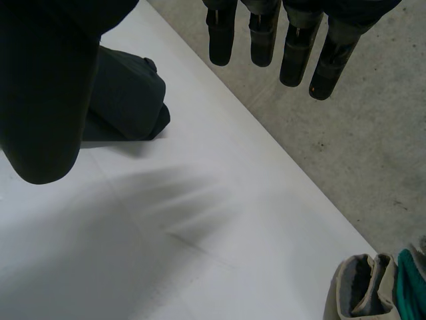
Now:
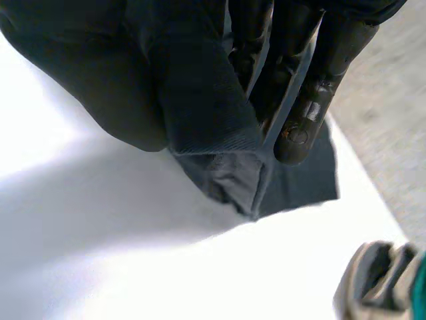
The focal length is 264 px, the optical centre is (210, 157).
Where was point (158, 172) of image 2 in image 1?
[118, 199]
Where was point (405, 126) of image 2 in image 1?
[352, 150]
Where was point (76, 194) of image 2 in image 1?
[27, 221]
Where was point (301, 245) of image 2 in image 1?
[279, 266]
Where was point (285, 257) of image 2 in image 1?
[264, 279]
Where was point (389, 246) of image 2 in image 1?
[364, 259]
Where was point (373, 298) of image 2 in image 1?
[360, 308]
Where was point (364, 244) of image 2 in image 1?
[342, 263]
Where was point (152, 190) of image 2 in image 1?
[113, 216]
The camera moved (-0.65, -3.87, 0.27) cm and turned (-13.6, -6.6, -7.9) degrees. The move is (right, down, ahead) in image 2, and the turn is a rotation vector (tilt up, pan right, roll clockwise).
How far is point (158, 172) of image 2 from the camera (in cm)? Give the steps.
Match in image 1: (118, 199)
Lens distortion: small
Corrected for the turn = (118, 199) rotated by (13.6, 6.6, 7.9) degrees = (151, 125)
Parallax in y = 125 - 172 = -47 px
Pixels from centre = 125 - 157 = -32 px
Depth = (focal length × move down - pixels from centre × move ahead) / parallax = (264 × (-3.87) - (-32) × 0.27) / (-47) = (-1021.68 - (-8.64)) / (-47) = -1013.04 / (-47) = 21.6 cm
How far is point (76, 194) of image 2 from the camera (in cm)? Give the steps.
Match in image 1: (27, 221)
Lens distortion: small
Corrected for the turn = (27, 221) rotated by (13.6, 6.6, 7.9) degrees = (69, 134)
Parallax in y = 134 - 194 = -60 px
Pixels from centre = 134 - 157 = -23 px
Depth = (focal length × move down - pixels from centre × move ahead) / parallax = (264 × (-3.87) - (-23) × 0.27) / (-60) = (-1021.68 - (-6.21)) / (-60) = -1015.47 / (-60) = 16.9 cm
